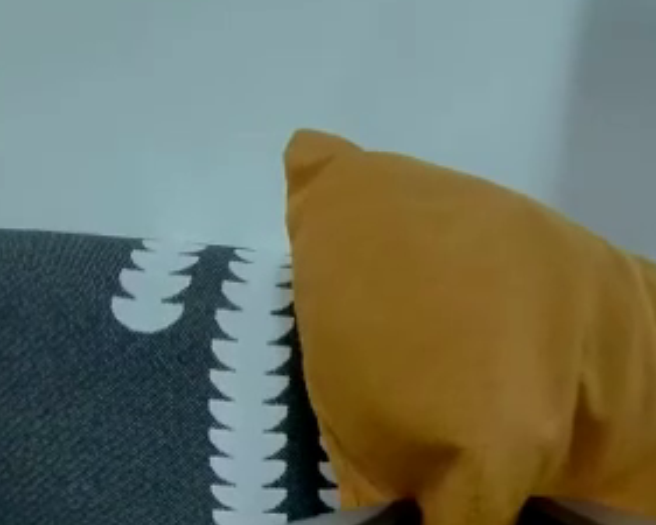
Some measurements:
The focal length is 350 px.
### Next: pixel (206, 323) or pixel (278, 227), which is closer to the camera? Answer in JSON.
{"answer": "pixel (206, 323)"}

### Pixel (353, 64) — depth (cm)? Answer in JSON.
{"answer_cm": 24}

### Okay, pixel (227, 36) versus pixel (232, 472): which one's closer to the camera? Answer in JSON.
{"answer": "pixel (232, 472)"}

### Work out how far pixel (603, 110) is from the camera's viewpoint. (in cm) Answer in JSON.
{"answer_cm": 24}

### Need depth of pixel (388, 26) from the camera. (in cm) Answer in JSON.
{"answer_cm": 24}

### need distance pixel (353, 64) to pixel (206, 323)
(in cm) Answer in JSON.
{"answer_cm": 19}

